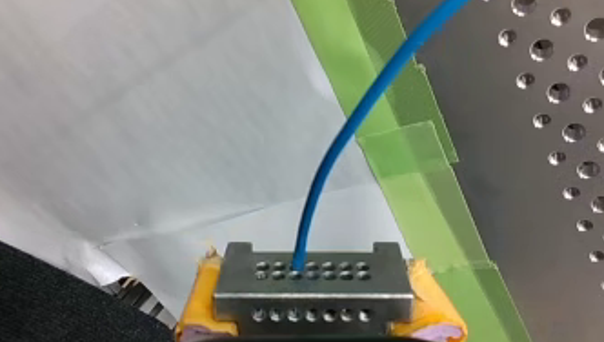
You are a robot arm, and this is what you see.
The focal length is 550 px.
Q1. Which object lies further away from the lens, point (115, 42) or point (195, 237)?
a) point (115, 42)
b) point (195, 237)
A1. b

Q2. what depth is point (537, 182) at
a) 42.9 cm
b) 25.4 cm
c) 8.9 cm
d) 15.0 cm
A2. b

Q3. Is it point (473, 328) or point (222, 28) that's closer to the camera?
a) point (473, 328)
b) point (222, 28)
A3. b

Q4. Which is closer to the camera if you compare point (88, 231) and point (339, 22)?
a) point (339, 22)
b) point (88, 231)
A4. a

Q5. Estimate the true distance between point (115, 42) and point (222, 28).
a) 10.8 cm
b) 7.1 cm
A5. b

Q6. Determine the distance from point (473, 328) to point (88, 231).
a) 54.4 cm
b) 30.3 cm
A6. b

